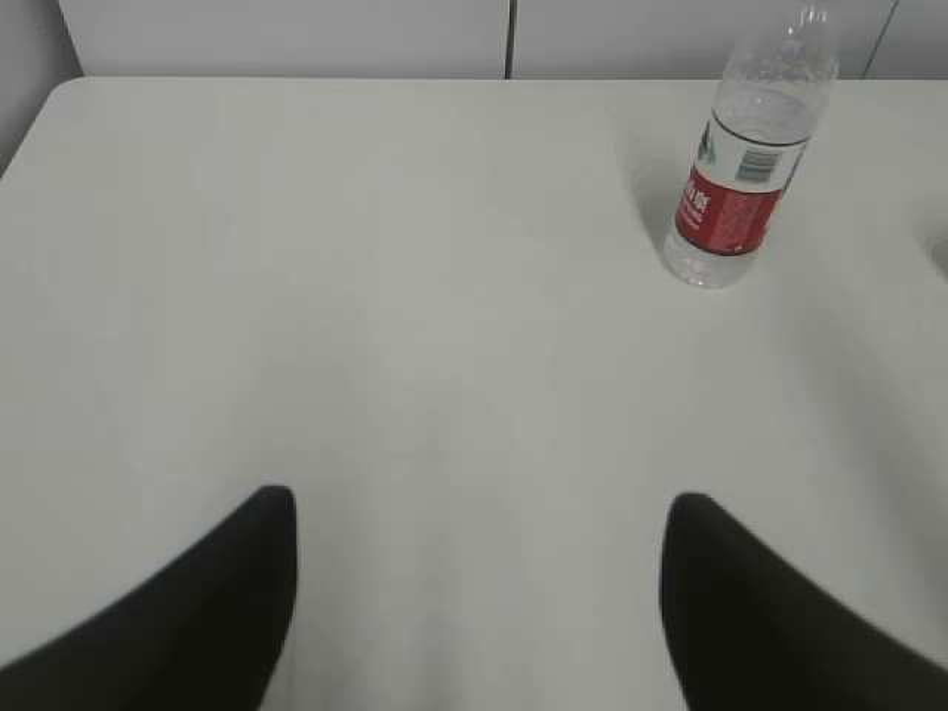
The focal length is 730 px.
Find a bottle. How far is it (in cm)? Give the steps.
Location: (781, 70)
Edges: (708, 122), (802, 156)
Size in pixels = √((802 − 708)² + (156 − 122)²) = 100 px
Actual size ≈ 5.9 cm
Depth = focal length × actual size / size in pixels = 730 × 5.9 / 100 = 43.1 cm
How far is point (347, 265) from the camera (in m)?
0.510
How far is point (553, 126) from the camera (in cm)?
65.0
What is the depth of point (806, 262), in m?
0.536
